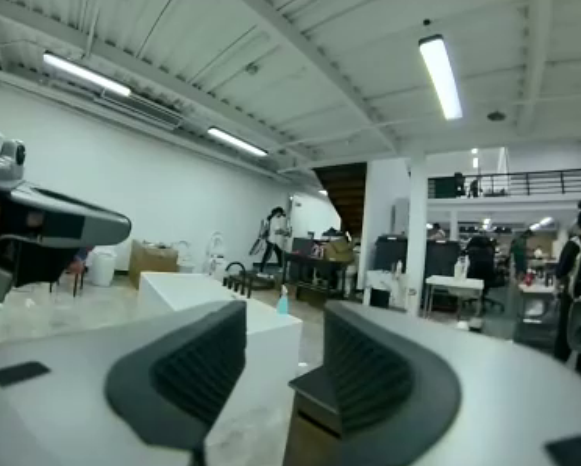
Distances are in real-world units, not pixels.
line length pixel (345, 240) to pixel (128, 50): 4.61 m
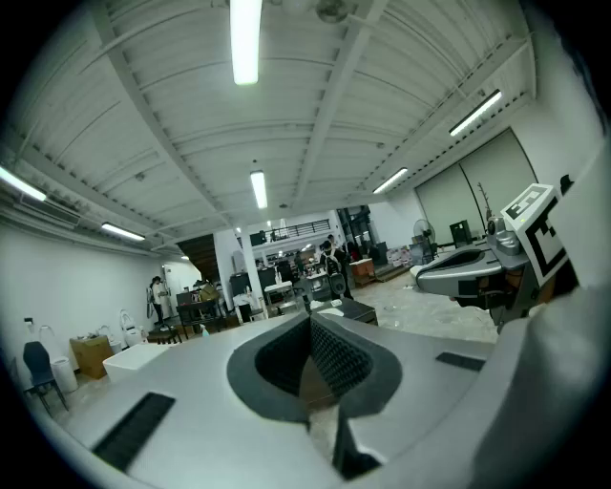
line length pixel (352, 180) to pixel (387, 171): 0.94 m
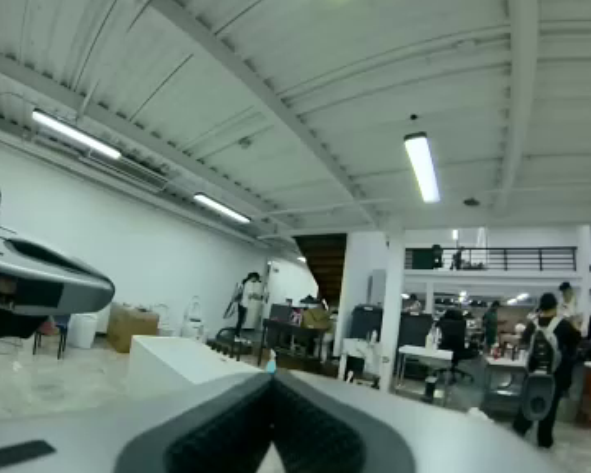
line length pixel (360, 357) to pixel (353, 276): 1.68 m
